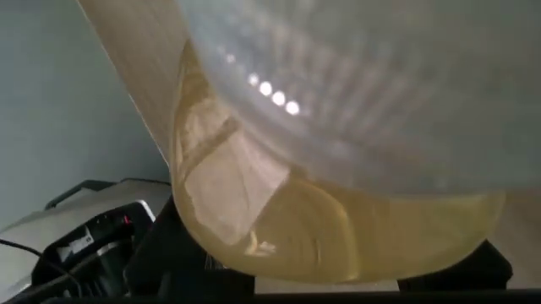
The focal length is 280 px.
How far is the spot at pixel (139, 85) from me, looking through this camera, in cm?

That's 34.4 centimetres.

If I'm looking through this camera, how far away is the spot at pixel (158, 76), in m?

I'd estimate 0.351 metres.

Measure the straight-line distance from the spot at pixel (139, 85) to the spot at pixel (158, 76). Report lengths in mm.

Roughly 26 millimetres in a straight line.

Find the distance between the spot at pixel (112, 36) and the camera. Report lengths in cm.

Close to 37.0 centimetres.

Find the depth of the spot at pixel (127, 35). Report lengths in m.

It's roughly 0.373 metres from the lens.

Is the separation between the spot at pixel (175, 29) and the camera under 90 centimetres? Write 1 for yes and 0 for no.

1

